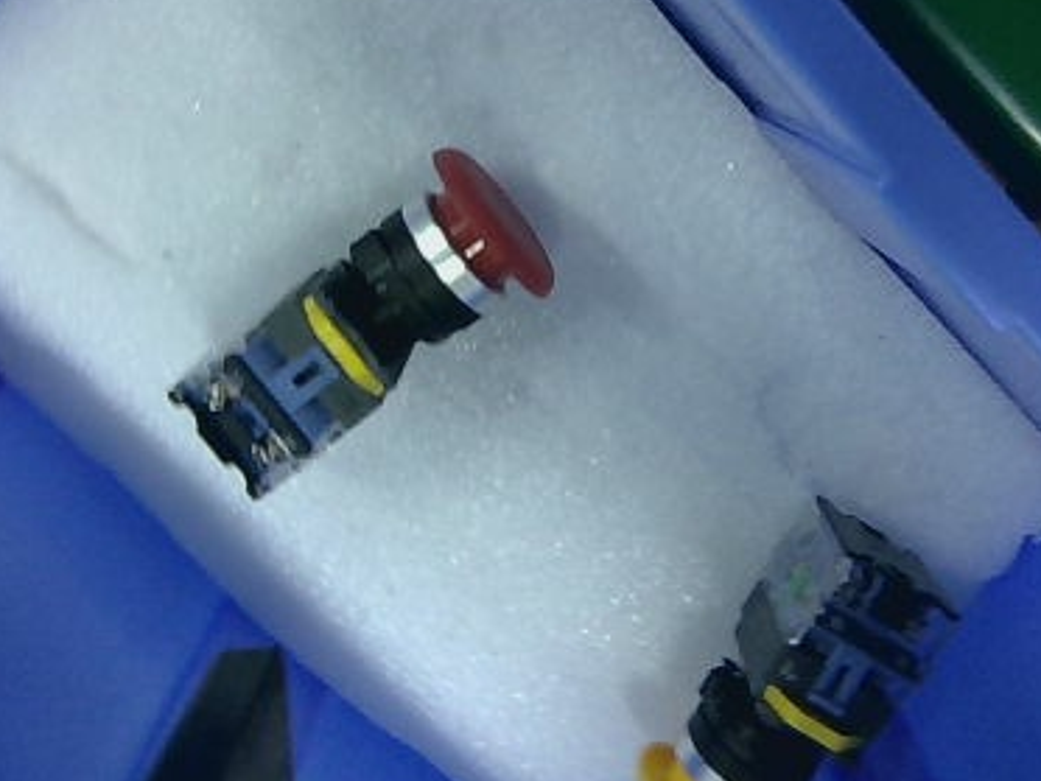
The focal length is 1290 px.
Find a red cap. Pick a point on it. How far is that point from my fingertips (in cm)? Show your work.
Where the fingertips would meet: at (673, 674), depth ≈ 16.0 cm
Red cap: at (482, 219), depth ≈ 26.4 cm
Ahead = object depth − fingertip depth = 26.4 − 16.0 = 10.4 cm
Right of the fingertips ≈ -3.1 cm
Down from the fingertips ≈ -5.5 cm
Straight-line distance = √(ahead² + right² + down²) = √(10.4² + (-3.1)² + (-5.5)²) = 12.2 cm
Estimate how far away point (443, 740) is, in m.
0.300
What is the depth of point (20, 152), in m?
0.285
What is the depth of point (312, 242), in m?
0.286
